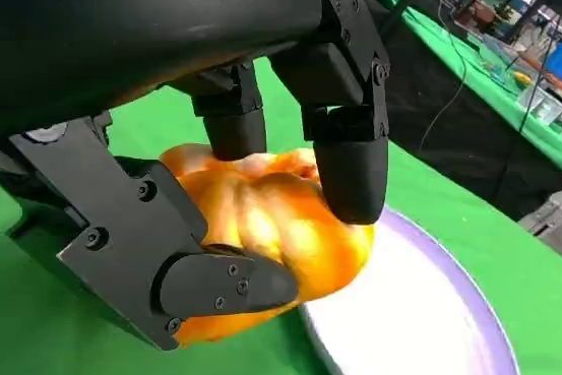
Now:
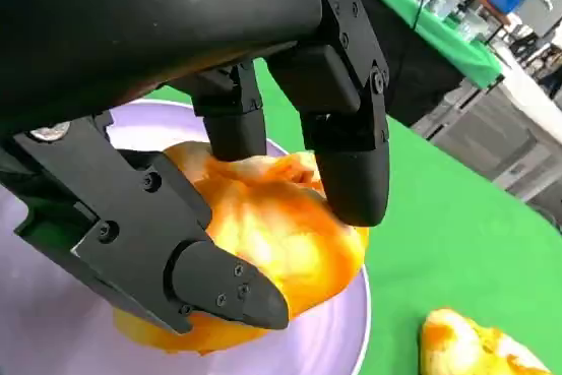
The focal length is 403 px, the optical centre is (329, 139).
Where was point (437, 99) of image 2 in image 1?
[542, 198]
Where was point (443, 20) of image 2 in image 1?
[549, 125]
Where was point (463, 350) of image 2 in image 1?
out of view
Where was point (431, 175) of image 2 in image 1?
[548, 274]
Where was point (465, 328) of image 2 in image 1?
out of view
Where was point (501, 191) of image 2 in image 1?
out of view
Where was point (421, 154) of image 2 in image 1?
[536, 253]
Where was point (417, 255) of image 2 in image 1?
[543, 345]
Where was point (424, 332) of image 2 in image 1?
out of view
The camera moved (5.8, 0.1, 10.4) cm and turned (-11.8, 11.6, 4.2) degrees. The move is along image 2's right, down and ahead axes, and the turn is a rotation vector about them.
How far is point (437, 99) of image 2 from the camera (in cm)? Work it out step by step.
In image 1: (542, 198)
Lens distortion: small
Without the rotation = (542, 198) rotated by (11.8, -11.6, -4.2) degrees = (446, 101)
Parallax in x = 446 - 437 = 9 px, too small to triangulate
Depth by eye ~ 100.1 cm
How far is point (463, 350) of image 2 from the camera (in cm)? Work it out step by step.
In image 1: out of view, so can't triangulate
Depth by eye ~ 24.0 cm
